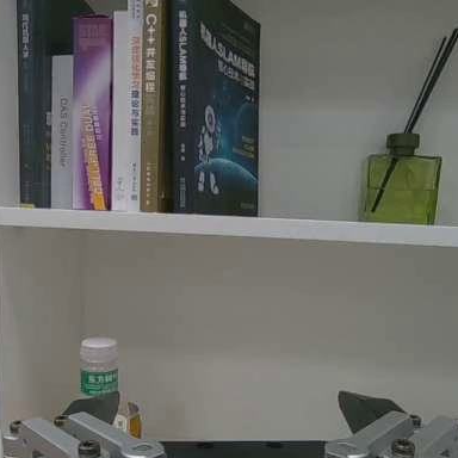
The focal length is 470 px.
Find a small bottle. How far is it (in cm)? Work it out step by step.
Location: (401, 190)
Opposite edges: (367, 175), (438, 182)
Size in pixels = sqrt((438 - 367)^2 + (182 - 175)^2) = 71 px
Physical size ≈ 8.7 cm
Distance from the camera = focal length * physical size / size in pixels = 470 * 8.7 / 71 = 57.6 cm
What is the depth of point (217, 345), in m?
0.682
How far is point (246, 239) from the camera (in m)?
0.551
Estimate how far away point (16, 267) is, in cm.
49.4
